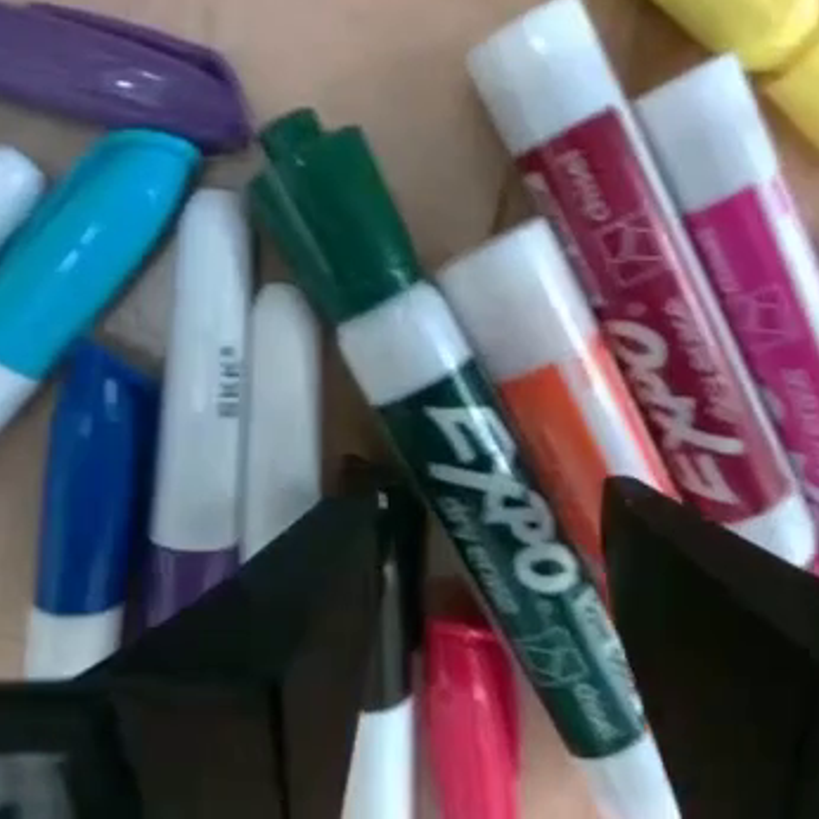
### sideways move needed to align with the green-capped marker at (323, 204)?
Left: 2.4 cm

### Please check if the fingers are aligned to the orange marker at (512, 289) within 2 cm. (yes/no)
No

